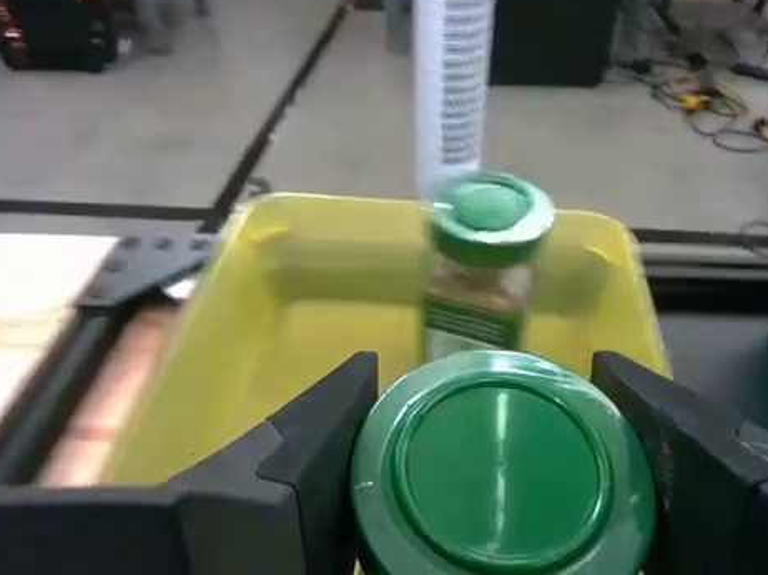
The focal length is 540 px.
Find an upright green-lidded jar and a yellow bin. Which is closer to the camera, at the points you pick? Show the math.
Upright green-lidded jar: at (487, 474), depth ~ 7.9 cm
Yellow bin: at (301, 293), depth ~ 30.2 cm
Compare the depths: 7.9 < 30.2
Closer: upright green-lidded jar
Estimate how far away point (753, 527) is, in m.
0.061
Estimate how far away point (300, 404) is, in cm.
8.1
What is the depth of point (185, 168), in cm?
197.6
